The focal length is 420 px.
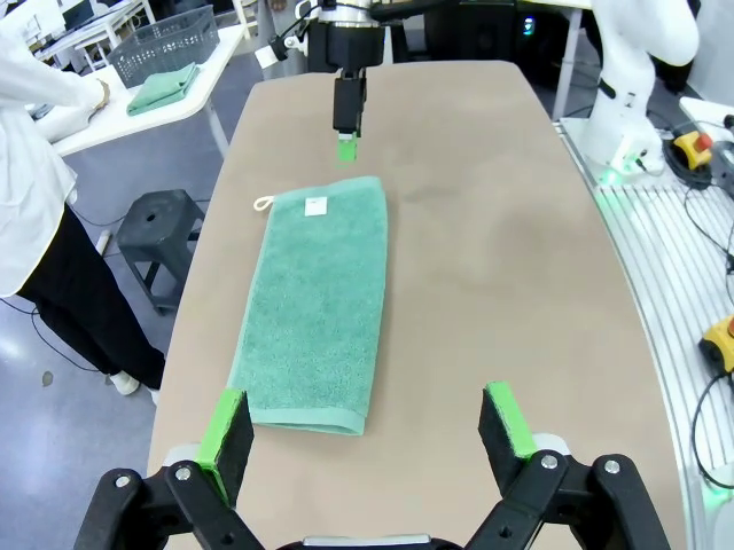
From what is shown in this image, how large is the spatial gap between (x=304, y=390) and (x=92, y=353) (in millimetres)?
1133

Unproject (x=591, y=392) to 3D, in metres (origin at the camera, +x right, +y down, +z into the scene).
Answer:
(0.249, 0.120, 0.401)

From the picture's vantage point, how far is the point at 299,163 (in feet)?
2.19

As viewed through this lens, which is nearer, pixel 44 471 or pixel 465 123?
pixel 465 123

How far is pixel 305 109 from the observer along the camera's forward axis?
76.9 centimetres

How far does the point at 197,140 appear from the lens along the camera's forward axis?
234.9cm

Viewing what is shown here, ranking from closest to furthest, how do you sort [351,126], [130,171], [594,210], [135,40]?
[351,126] → [594,210] → [135,40] → [130,171]

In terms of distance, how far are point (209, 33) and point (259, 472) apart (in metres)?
1.13

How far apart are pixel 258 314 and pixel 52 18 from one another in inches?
153.83

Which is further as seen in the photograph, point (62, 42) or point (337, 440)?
point (62, 42)

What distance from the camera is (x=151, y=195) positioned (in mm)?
1436

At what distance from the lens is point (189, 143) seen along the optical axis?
234.1 cm

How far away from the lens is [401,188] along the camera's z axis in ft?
1.99

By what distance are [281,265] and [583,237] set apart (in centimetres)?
41.4

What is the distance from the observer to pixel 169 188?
2.11 meters

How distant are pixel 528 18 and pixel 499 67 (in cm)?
151.4

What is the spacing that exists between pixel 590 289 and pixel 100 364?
147.0cm

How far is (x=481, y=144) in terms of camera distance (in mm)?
648

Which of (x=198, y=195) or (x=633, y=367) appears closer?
(x=633, y=367)

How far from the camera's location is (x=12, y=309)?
70.13 inches

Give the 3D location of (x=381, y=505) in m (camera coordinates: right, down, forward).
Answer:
(0.016, 0.216, 0.366)

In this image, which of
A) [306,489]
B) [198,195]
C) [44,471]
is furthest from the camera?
[198,195]

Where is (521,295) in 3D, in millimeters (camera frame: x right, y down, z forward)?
(190, 14, 482)
